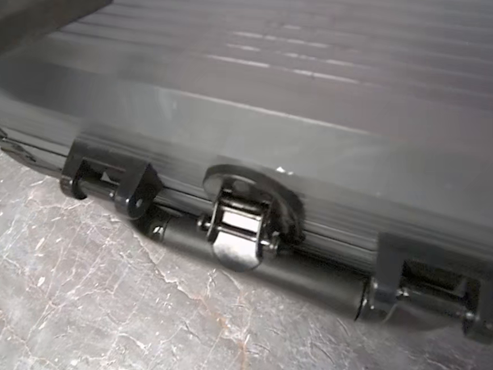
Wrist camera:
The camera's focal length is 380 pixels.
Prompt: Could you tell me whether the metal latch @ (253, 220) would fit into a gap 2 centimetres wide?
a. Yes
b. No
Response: b.

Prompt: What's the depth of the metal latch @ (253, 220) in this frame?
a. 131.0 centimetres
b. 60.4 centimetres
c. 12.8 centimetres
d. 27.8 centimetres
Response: c.

